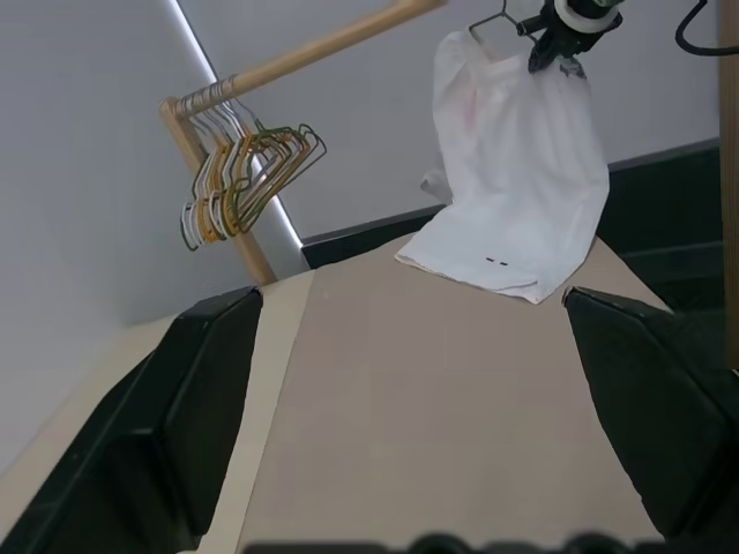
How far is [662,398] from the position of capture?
71mm

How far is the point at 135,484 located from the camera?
0.061 m

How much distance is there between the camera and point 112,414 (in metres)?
0.061

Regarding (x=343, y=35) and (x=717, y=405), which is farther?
(x=343, y=35)

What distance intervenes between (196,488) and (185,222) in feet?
2.109

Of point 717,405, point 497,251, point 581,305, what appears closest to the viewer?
point 717,405

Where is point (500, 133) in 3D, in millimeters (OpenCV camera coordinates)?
(187, -206, 638)

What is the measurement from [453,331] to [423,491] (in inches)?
7.27

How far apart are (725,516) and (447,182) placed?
721 millimetres

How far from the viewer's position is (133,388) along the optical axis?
64mm

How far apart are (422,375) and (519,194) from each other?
0.343 meters

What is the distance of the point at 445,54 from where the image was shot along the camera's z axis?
641mm

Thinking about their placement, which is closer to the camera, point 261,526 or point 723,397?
point 723,397

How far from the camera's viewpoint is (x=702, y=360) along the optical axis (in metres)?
0.067

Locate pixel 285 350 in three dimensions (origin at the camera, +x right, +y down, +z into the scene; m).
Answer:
(-0.103, 0.090, 0.573)

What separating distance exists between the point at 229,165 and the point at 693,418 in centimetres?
70.3

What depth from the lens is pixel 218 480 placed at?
0.075 m

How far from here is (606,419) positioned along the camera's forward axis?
0.291 feet

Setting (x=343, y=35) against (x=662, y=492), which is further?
(x=343, y=35)

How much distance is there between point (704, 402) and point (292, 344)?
539mm

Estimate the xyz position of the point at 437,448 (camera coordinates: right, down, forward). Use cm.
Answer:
(5.4, 13.2, 35.2)

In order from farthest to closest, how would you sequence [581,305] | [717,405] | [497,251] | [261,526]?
[497,251], [261,526], [581,305], [717,405]

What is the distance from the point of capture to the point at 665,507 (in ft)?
0.234
